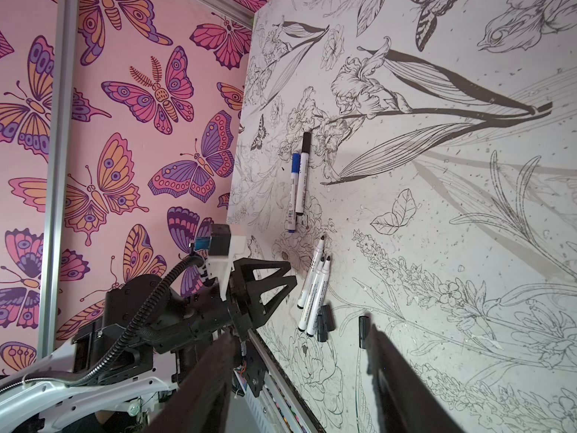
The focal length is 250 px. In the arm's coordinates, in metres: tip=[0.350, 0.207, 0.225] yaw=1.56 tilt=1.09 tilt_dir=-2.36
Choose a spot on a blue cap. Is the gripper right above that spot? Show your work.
Blue cap: pixel (295, 156)
Spot straight below the gripper: (492, 295)
Gap right in the image: about -0.268 m
Gap up in the image: about 0.203 m
Image right, in the arm's axes = (cos(yaw), sin(yaw)) = (cos(1.56), sin(1.56)) = (0.011, 1.000)
Image up, in the arm's axes = (-sin(yaw), cos(yaw)) = (-1.000, 0.011)
Move = gap right * image right + gap up * image up = -0.268 * (0.011, 1.000) + 0.203 * (-1.000, 0.011) = (-0.206, -0.266) m
Target = tip + move = (0.350, 0.207) + (-0.206, -0.266) = (0.144, -0.059) m
Distance to move = sqrt((-0.206)^2 + (-0.266)^2) = 0.336 m
Lined up (within 0.02 m)? 0.336 >= 0.02, so no
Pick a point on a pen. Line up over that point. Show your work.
Pen: pixel (310, 280)
Spot straight below the gripper: (492, 295)
Gap right in the image: about -0.240 m
Gap up in the image: about -0.001 m
Image right, in the arm's axes = (cos(yaw), sin(yaw)) = (cos(1.56), sin(1.56)) = (0.011, 1.000)
Image up, in the arm's axes = (-sin(yaw), cos(yaw)) = (-1.000, 0.011)
Move = gap right * image right + gap up * image up = -0.240 * (0.011, 1.000) + (-0.001) * (-1.000, 0.011) = (-0.002, -0.240) m
Target = tip + move = (0.350, 0.207) + (-0.002, -0.240) = (0.348, -0.033) m
Distance to move = sqrt((-0.002)^2 + (-0.240)^2) = 0.240 m
Lined up before the move (within 0.02 m)? 0.240 >= 0.02, so no
